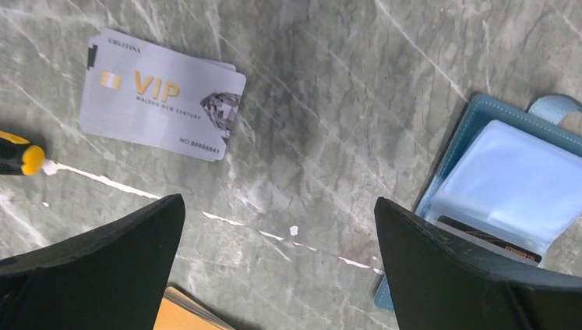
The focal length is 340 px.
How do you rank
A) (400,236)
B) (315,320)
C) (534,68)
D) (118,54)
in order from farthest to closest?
(315,320)
(534,68)
(118,54)
(400,236)

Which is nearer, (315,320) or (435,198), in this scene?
(435,198)

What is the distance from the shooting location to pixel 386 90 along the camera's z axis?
0.211 metres

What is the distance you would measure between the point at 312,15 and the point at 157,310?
6.81 inches

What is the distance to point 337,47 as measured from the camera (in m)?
0.204

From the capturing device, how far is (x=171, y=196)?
138 mm

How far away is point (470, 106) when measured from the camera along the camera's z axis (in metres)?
0.209

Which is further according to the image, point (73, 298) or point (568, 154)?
point (568, 154)

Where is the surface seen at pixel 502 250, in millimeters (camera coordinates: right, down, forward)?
(143, 58, 225)

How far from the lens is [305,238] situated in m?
0.231

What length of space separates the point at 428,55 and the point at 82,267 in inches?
8.21

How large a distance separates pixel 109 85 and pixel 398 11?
177 mm

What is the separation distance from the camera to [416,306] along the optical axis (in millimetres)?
101

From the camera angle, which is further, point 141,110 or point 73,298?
point 141,110

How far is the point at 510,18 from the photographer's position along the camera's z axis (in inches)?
8.09

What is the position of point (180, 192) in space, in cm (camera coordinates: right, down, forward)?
(-7.2, 1.8, 21.9)

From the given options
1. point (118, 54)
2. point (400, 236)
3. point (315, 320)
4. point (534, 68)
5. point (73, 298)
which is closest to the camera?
point (73, 298)

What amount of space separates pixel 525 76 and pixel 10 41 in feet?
1.035

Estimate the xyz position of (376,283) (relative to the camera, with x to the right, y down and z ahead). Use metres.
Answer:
(0.062, 0.085, 0.242)

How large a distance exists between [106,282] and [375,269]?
0.191 metres

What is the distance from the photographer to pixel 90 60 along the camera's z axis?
0.194m

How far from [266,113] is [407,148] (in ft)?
0.311

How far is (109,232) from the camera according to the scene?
0.321 feet
